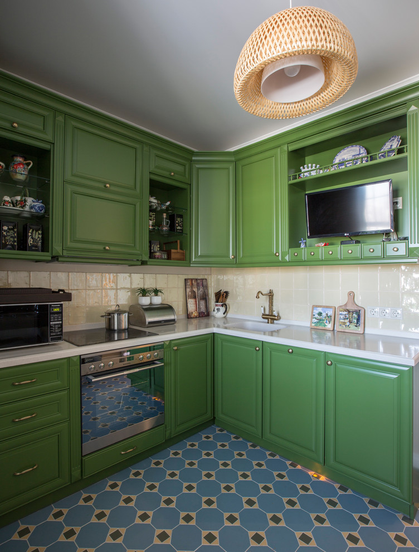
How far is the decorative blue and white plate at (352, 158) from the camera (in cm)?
234.2
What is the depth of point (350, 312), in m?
2.326
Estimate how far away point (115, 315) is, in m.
2.363
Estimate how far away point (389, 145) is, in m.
2.090
